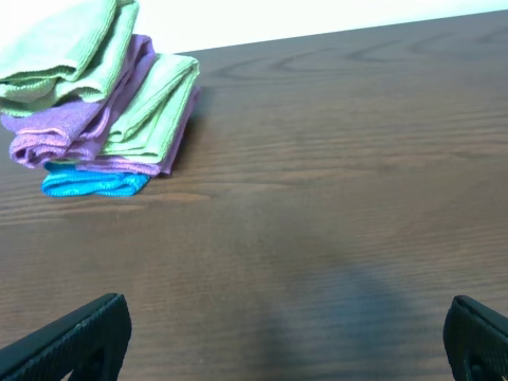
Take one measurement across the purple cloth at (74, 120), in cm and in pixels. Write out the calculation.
True span ≈ 13.6 cm
Endpoints: (12, 159), (145, 77)
Span in pixels = √((145 − 12)² + (159 − 77)²) = 156 px
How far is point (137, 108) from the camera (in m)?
0.316
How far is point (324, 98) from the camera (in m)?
0.427
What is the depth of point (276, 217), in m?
0.298
